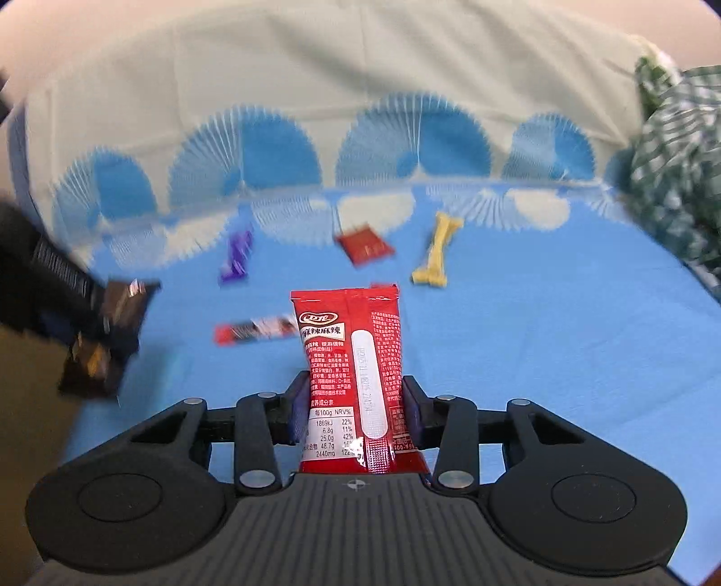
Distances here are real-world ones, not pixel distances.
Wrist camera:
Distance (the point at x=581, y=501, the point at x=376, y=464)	7.8 cm.
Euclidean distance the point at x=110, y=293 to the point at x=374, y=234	33.1 cm.
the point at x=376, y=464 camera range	11.0 cm.
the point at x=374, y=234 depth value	44.2 cm.
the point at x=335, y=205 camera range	52.0 cm.
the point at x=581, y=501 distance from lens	4.3 cm.
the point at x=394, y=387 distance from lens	13.0 cm.
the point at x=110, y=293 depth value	18.1 cm.
